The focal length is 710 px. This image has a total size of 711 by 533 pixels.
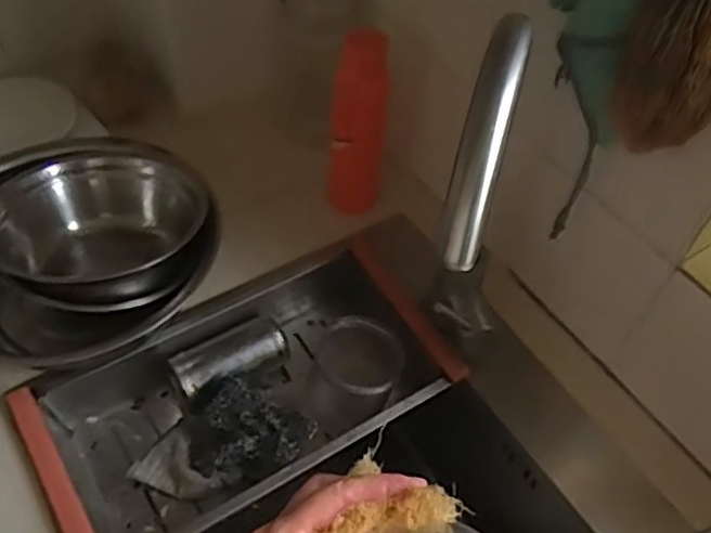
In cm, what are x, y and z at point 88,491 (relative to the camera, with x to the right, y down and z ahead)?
(-24.0, 20.2, 63.4)

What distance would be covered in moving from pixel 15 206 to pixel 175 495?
1.040ft

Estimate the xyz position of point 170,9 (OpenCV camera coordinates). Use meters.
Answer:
(-0.218, -0.303, 0.832)

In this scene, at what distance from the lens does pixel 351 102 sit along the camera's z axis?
0.704 meters

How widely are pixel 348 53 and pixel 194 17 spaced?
0.897ft

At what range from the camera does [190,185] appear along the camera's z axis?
2.200 ft

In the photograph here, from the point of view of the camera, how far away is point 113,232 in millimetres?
729

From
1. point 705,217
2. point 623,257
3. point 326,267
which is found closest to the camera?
point 705,217

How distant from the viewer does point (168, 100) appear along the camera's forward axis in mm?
897

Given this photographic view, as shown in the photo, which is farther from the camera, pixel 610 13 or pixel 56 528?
pixel 56 528

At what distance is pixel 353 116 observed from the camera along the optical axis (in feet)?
2.339

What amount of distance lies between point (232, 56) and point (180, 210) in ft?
1.033

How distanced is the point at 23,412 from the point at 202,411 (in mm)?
153

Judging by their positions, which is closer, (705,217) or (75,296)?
(705,217)

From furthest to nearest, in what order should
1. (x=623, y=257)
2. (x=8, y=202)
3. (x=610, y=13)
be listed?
1. (x=8, y=202)
2. (x=623, y=257)
3. (x=610, y=13)

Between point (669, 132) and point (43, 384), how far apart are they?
55.8cm

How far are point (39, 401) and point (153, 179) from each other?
0.229m

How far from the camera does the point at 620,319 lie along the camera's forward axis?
2.123 ft

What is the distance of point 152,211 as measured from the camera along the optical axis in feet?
2.302

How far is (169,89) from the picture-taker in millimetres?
890

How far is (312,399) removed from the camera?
707mm

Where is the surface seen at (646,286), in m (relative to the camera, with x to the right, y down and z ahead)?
(0.247, 0.017, 0.601)

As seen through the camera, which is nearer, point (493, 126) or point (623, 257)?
point (493, 126)
